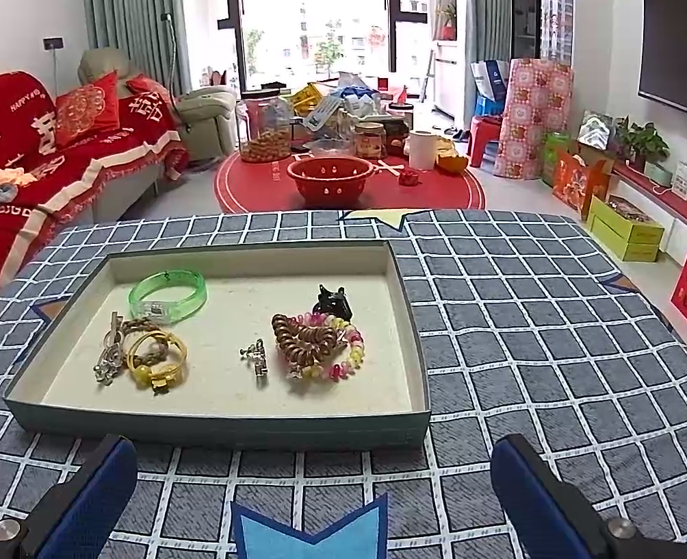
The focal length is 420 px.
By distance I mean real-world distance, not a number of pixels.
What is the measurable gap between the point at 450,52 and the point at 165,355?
432.8 centimetres

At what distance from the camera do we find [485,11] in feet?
9.049

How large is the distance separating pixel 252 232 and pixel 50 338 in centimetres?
27.5

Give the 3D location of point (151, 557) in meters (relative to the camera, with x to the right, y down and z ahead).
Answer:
(-0.100, 0.146, 0.170)

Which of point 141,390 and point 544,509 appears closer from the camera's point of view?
point 544,509

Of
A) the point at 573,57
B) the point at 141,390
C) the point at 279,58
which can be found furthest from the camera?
the point at 279,58

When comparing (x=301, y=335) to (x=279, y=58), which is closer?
(x=301, y=335)

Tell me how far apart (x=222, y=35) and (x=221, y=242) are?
14.984 feet

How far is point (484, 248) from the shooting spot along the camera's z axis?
1.519ft

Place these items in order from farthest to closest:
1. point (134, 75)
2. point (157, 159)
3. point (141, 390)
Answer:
point (134, 75) → point (157, 159) → point (141, 390)

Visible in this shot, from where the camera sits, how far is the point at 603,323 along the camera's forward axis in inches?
13.51

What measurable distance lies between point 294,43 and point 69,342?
4.674 m

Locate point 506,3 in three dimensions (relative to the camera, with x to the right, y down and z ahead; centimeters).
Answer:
(134.2, -224.1, 268.1)

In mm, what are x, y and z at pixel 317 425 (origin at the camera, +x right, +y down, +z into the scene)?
(-14, 80, 221)

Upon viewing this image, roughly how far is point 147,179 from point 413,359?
2048 millimetres

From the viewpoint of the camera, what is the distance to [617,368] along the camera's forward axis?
292mm

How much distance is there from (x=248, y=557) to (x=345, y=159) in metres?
0.879

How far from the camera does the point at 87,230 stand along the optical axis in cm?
53.1

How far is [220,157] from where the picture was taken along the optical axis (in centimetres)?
253.5

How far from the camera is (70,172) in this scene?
1.286 metres

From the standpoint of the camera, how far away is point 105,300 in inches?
14.83

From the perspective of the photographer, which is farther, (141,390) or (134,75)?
(134,75)

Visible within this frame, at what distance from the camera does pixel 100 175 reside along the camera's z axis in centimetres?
139.6
